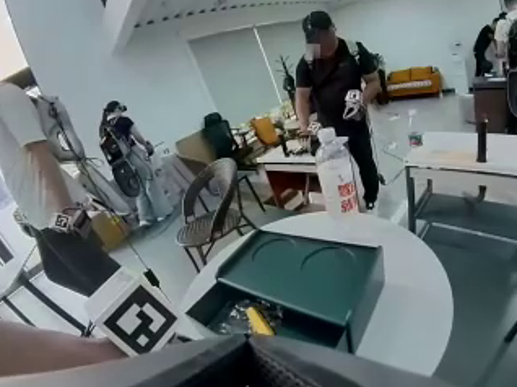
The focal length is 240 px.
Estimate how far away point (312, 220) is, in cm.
58.9
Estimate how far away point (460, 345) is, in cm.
71.9
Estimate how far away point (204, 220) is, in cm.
151.1
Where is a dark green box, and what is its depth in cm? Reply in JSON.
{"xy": [308, 283], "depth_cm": 34.2}
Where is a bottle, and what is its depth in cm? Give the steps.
Pixel: (343, 179)
Opposite edges: (327, 127), (343, 213)
Size in pixels = √((343 - 327)² + (213 - 127)²) = 87 px
True size ≈ 16.3 cm
Distance = focal length · true size / size in pixels = 240 · 16.3 / 87 = 45.0 cm
